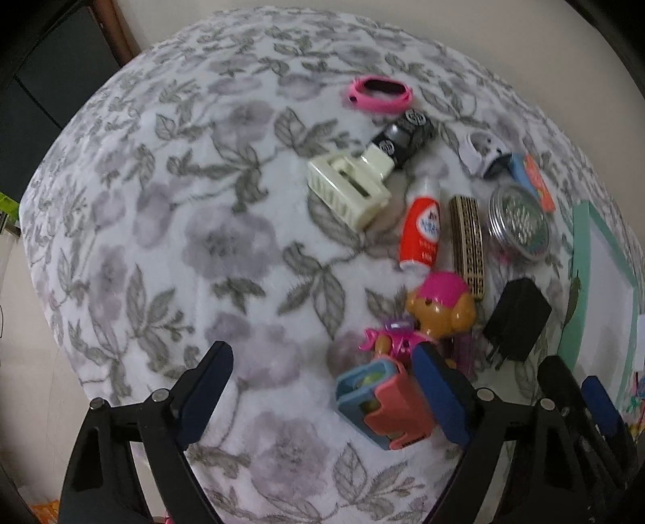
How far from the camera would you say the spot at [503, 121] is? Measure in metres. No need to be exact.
0.20 m
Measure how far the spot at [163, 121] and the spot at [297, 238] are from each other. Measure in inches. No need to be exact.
9 in
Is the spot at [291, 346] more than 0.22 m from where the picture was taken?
no
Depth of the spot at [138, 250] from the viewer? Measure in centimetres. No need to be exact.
17 cm
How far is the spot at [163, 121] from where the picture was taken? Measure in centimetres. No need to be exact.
20 cm
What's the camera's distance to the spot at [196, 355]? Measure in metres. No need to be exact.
0.15 m
